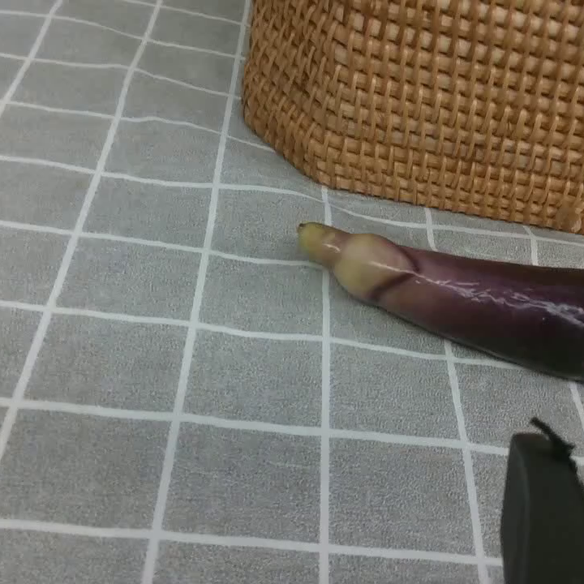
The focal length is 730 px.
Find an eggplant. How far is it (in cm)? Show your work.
Location: (545, 316)
Endpoints: (508, 361), (523, 264)
Apparent size = √((523 - 508)² + (361 - 264)²) = 98 px
Actual size ≈ 3.7 cm
Depth = focal length × actual size / apparent size = 730 × 3.7 / 98 = 27.6 cm
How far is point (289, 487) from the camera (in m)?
0.232
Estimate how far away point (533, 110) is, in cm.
28.8
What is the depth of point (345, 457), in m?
0.245
